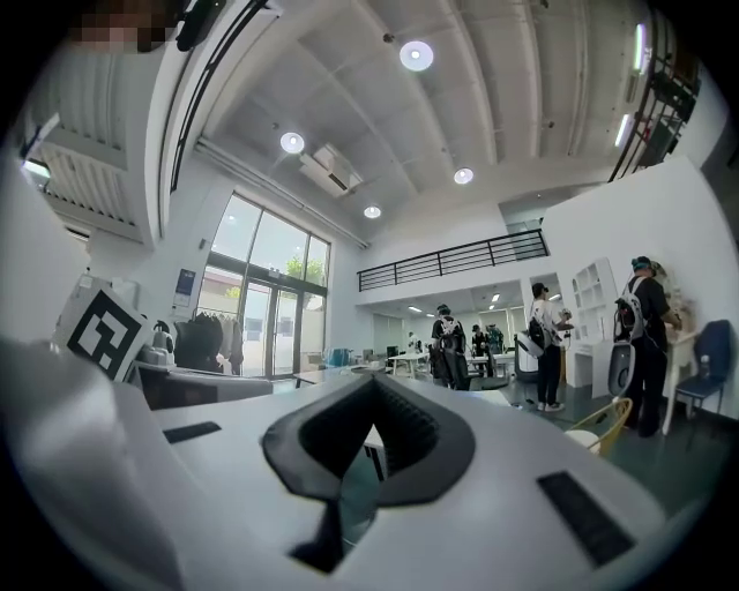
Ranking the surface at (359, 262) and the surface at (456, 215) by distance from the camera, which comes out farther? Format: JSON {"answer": "surface at (359, 262)"}
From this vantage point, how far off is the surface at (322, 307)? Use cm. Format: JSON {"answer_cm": 536}
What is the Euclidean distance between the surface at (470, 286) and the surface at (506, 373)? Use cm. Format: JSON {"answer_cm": 238}
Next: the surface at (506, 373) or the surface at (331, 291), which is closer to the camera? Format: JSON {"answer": "surface at (506, 373)"}
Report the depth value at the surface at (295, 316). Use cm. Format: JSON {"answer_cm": 450}
